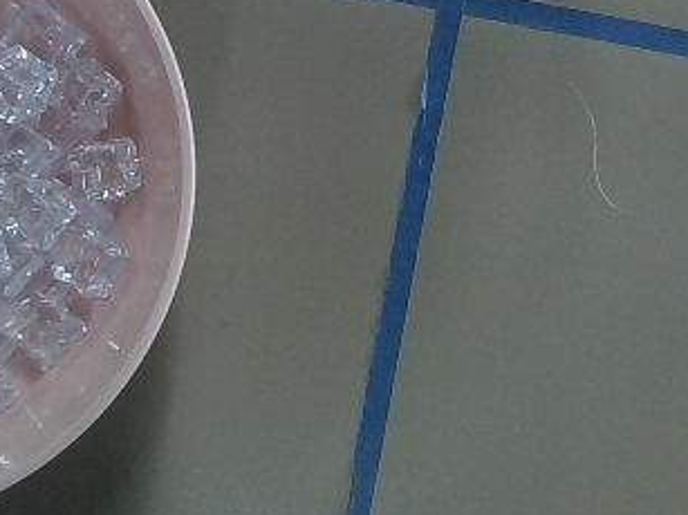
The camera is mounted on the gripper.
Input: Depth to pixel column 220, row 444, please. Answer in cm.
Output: That's 39.6 cm.
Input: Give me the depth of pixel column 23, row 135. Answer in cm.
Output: Around 34.7 cm.
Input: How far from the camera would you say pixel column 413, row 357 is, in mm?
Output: It's roughly 401 mm from the lens.
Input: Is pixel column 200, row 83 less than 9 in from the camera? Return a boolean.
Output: False
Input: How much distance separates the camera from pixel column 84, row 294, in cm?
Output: 35.7 cm or so.
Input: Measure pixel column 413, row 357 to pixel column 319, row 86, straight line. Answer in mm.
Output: About 109 mm apart.
